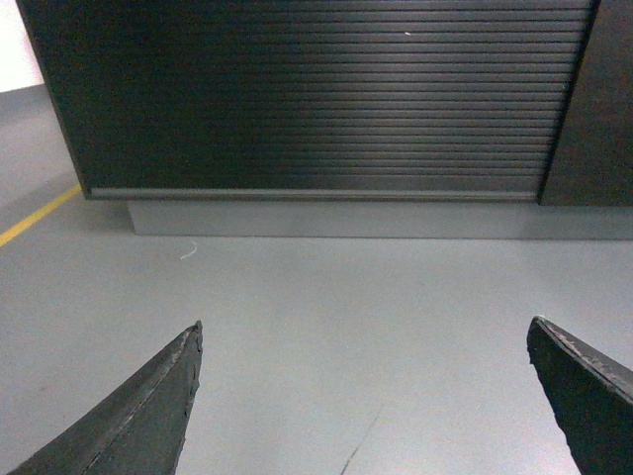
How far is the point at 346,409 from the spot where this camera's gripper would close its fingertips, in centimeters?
69.2

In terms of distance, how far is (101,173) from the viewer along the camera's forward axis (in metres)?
1.152

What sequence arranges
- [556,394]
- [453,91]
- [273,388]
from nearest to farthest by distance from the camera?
[556,394]
[273,388]
[453,91]

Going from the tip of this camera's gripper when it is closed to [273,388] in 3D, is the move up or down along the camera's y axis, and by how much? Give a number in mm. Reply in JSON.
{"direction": "down", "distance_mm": 256}

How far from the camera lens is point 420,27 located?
0.921 metres

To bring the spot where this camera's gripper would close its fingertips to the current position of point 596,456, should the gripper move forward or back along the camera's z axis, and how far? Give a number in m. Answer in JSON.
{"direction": "back", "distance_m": 0.024}

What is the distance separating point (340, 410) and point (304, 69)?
2.566 feet

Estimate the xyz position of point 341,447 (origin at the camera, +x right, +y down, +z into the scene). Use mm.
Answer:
(29, 343, 671)

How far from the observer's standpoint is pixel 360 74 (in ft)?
3.205

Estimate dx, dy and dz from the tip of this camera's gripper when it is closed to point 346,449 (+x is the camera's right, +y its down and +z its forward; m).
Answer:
(0.029, 0.322, 0.567)

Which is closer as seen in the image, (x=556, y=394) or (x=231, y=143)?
(x=556, y=394)

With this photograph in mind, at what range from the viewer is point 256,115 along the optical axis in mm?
1039

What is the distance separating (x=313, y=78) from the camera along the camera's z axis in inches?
38.86

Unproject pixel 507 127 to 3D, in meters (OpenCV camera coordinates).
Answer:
(0.472, -0.305, 1.020)

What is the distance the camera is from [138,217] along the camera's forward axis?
126.9 cm

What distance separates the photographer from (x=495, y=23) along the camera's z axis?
2.987 ft

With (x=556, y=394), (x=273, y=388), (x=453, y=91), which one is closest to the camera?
(x=556, y=394)

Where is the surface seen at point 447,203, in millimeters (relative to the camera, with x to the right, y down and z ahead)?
(364, -125, 1176)

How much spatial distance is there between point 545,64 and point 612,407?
109.6 centimetres

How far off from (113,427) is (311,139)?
3.422 ft

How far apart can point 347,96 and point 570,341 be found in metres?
1.000

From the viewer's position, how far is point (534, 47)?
92.9 cm

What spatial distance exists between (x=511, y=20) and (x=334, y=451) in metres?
0.986

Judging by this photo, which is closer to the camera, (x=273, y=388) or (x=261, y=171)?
(x=273, y=388)

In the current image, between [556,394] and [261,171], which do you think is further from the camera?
[261,171]

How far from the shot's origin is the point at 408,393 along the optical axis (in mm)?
762

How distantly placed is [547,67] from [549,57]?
0.021m
